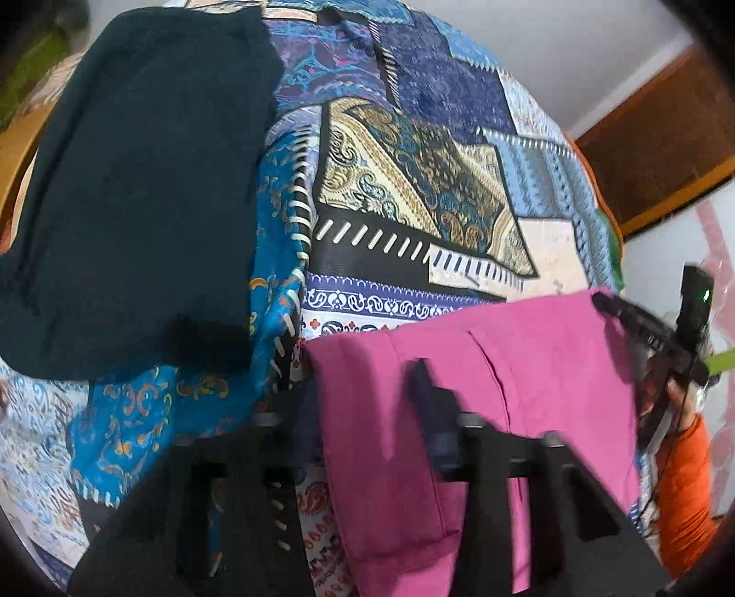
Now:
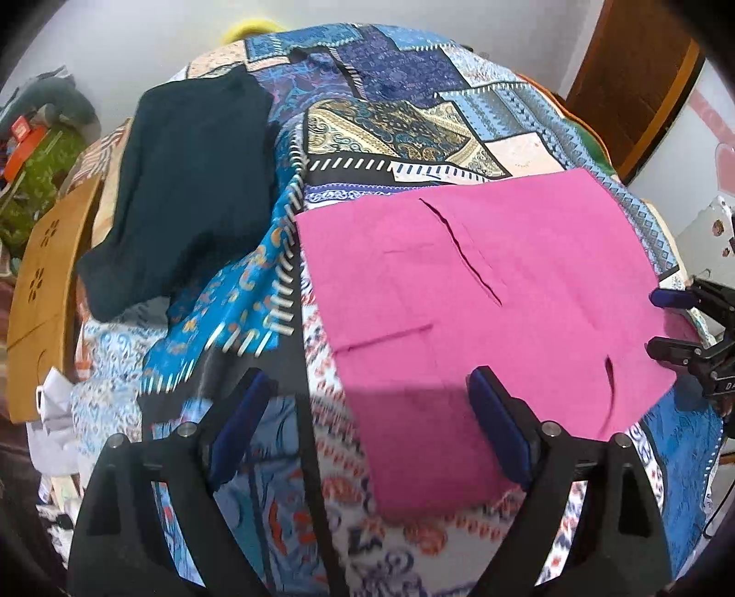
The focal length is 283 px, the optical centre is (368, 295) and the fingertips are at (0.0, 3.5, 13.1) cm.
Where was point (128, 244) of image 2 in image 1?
[37, 264]
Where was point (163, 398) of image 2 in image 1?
[105, 510]
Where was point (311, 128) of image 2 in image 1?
[333, 153]
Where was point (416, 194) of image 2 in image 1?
[465, 324]
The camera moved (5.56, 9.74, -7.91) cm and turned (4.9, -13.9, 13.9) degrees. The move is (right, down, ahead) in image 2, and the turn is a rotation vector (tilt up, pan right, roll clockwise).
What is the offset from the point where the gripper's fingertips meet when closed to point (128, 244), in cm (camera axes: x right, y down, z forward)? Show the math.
Same point in image 1: (37, 264)
Lens distortion: too large to triangulate
Depth ≈ 20.2 cm
Right of the camera ≈ -23.9 cm
Down from the camera ≈ -5.0 cm
From the fingertips = (right, down, depth) − fingertips = (-23.9, -5.0, 20.2) − (0.0, 3.5, 13.1) = (-23.9, -8.5, 7.1) cm
Is that point where the fingertips would close? no
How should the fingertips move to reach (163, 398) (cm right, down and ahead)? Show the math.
Same point in image 1: (105, 510)
Lens distortion: too large to triangulate
Depth ≈ 17.0 cm
Right of the camera ≈ -16.4 cm
Down from the camera ≈ 8.2 cm
From the fingertips = (right, down, depth) − fingertips = (-16.4, 8.2, 17.0) − (0.0, 3.5, 13.1) = (-16.4, 4.7, 3.9) cm
Is that point where the fingertips would close? no
